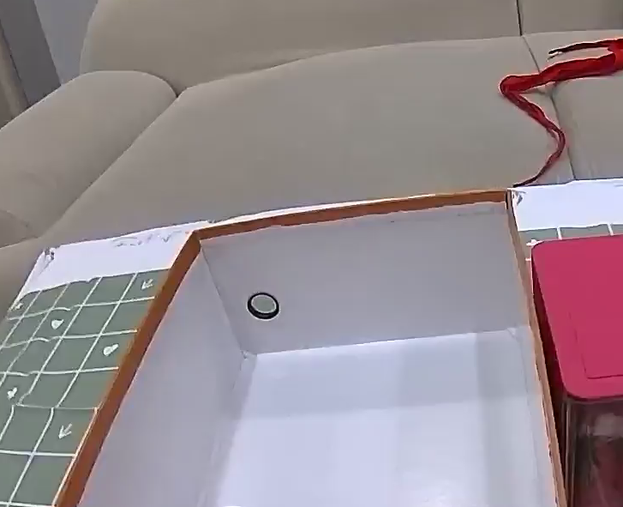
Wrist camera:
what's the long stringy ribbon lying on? the sofa
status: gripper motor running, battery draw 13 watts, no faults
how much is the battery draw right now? 13 watts
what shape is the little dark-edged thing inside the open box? round, like a ring
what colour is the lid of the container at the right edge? the lid is pinkish red.
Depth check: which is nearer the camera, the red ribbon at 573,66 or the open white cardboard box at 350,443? the open white cardboard box
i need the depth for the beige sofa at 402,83 97.8 cm
